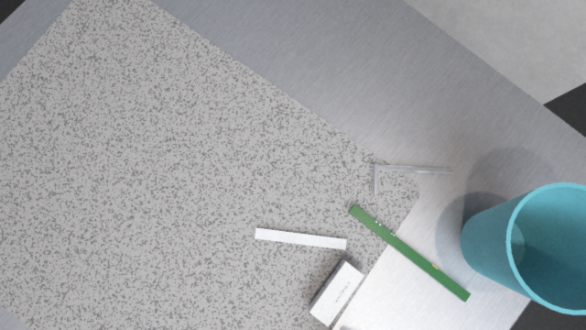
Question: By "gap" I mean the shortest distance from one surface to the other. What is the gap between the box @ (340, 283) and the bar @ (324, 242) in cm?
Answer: 0.9 centimetres

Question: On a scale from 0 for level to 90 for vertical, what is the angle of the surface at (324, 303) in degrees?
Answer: 0 degrees

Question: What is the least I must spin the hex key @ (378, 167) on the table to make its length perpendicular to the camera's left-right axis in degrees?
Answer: 90 degrees

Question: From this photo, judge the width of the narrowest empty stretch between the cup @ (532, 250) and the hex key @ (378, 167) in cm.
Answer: 4.2 centimetres

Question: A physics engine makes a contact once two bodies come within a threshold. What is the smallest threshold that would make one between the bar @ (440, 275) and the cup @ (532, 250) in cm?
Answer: 1.9 centimetres

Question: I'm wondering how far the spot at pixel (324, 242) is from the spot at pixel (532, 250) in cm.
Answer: 18.5 centimetres

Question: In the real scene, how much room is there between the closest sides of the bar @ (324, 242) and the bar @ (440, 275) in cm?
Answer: 2.1 centimetres

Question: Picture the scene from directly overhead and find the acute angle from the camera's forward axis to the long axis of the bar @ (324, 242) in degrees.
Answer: 86 degrees

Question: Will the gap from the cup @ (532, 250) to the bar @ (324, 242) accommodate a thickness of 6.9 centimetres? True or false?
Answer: true

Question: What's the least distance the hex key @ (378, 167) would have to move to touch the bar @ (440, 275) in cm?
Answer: 1.8 centimetres

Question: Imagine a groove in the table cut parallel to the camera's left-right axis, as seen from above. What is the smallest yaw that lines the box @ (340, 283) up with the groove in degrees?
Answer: 53 degrees

